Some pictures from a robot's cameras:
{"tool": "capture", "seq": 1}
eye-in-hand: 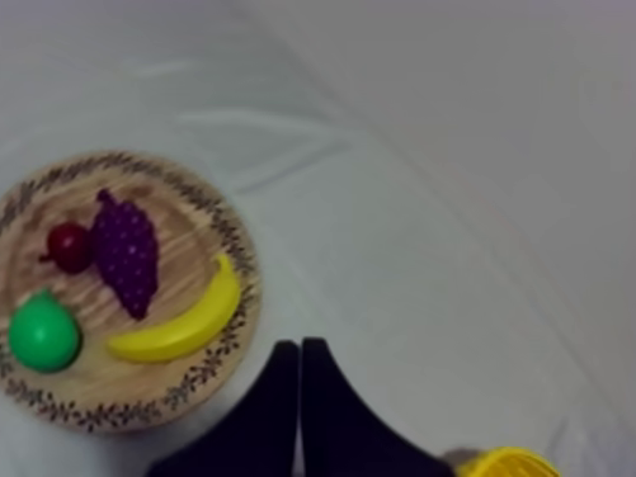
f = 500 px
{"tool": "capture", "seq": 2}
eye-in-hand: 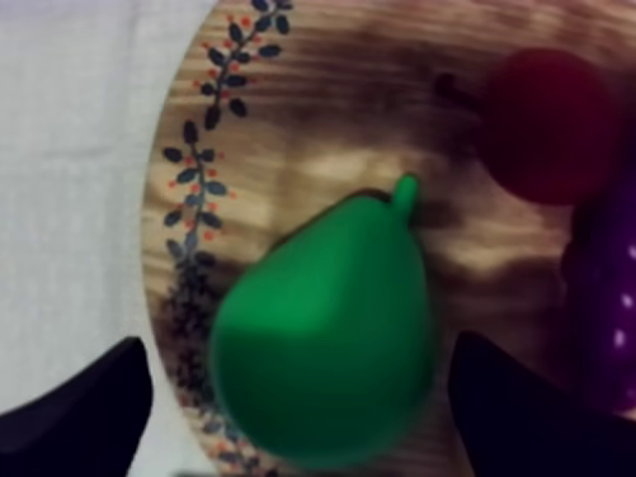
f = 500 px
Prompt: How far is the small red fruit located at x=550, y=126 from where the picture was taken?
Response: 12.0 cm

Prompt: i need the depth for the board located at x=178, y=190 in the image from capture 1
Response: 50.9 cm

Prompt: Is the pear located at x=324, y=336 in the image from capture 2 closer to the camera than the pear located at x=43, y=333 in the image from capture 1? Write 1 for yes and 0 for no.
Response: 1

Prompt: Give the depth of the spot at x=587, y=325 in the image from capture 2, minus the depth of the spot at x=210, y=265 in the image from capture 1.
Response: -34.3 cm

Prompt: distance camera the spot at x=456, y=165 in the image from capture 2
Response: 16.1 cm

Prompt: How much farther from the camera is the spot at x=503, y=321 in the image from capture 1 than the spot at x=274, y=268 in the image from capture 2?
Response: 41.8 cm

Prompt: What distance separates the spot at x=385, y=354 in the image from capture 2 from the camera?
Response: 11.9 cm

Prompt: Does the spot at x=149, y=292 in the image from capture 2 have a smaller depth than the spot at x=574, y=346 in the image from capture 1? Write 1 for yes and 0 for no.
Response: 1

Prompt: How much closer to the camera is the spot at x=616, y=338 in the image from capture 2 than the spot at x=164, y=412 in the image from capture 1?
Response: 26.9 cm

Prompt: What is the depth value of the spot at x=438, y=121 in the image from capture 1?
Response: 59.2 cm

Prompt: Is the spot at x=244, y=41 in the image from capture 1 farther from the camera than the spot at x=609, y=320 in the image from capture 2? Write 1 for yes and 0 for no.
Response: 1

